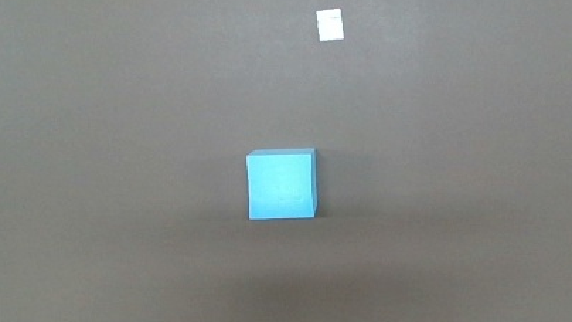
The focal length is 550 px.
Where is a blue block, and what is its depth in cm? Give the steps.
Position in the image: (282, 185)
Opposite edges: (281, 149), (283, 218)
Size in pixels = sqrt((283 - 281)^2 + (218 - 149)^2) = 69 px
Real size ≈ 6.4 cm
Depth = focal length * real size / size in pixels = 550 * 6.4 / 69 = 51.0 cm
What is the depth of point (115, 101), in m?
0.561
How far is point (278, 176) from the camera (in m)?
0.502
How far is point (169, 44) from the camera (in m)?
0.553
